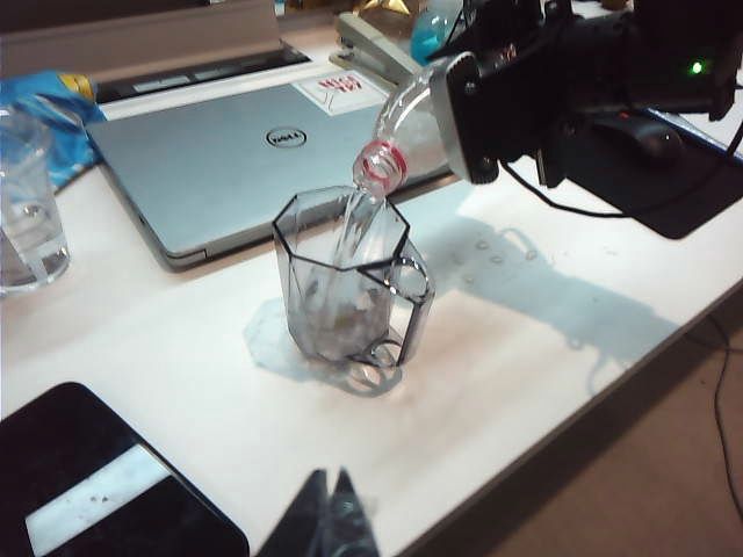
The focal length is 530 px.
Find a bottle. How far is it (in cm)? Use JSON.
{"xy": [403, 151], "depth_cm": 32.6}
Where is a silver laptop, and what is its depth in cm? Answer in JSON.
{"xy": [207, 171], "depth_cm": 48.2}
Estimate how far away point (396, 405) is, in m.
0.346
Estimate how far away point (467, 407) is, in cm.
34.8
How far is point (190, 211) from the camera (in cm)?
43.8
